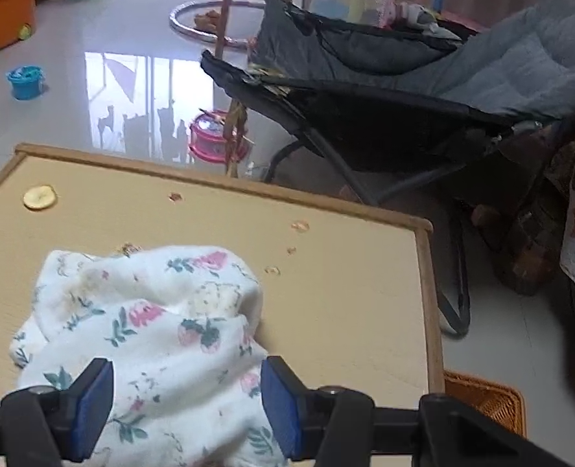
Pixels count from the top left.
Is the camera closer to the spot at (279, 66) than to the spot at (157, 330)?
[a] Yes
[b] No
b
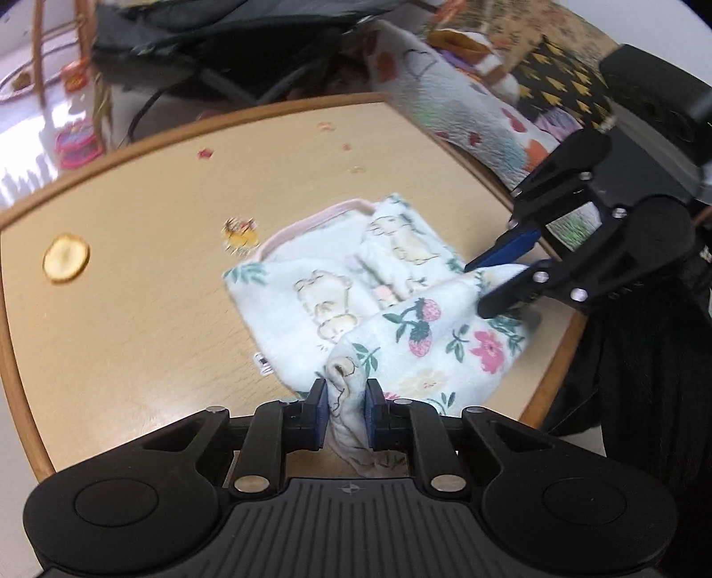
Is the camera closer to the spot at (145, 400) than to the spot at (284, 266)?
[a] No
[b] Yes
b
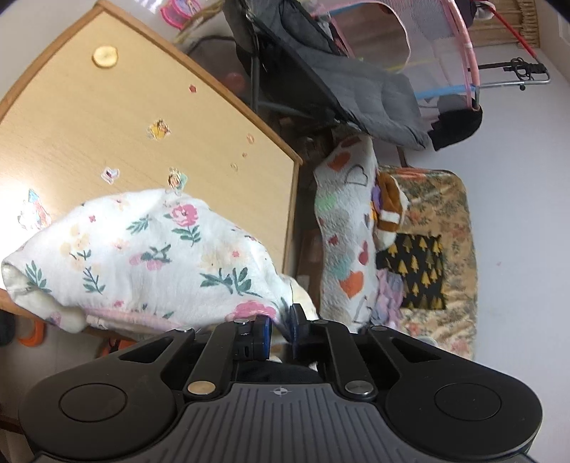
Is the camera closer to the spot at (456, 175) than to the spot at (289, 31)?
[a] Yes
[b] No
b
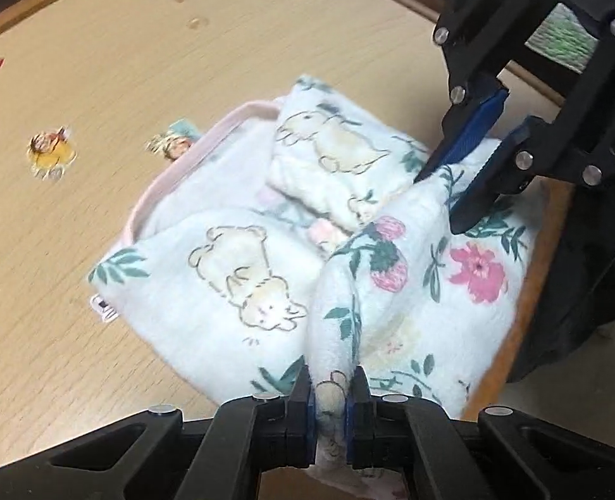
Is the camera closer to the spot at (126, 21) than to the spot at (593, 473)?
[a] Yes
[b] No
b
